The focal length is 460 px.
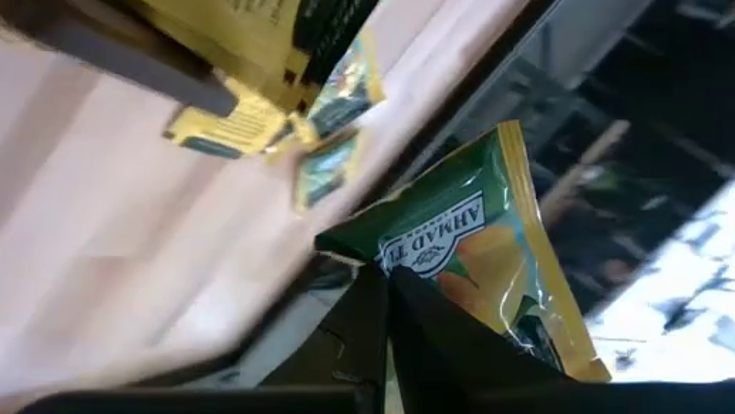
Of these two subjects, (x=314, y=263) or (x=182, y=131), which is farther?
(x=314, y=263)

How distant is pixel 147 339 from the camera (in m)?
0.348

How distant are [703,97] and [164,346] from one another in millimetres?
3598

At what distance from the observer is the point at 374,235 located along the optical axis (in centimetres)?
10.8

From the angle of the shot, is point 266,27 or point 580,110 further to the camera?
point 580,110

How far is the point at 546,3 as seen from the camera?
0.435 m

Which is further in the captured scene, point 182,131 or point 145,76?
point 182,131

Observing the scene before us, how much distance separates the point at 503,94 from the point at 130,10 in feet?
10.749

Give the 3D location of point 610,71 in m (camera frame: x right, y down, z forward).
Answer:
(1.673, -0.929, 3.231)

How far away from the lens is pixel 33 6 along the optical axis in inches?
3.56

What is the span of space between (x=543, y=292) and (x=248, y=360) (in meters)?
0.460

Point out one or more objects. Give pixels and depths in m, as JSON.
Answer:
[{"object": "yellow-green tea sachet", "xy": [482, 265], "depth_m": 0.115}]

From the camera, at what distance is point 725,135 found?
295.0 cm

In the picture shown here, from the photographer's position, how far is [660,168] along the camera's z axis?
3004mm

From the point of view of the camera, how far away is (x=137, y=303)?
306 millimetres

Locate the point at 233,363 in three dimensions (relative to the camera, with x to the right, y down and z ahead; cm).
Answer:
(-14.8, 17.3, 50.1)

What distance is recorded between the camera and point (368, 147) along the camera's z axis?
40.4 cm

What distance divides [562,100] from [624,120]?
485 millimetres
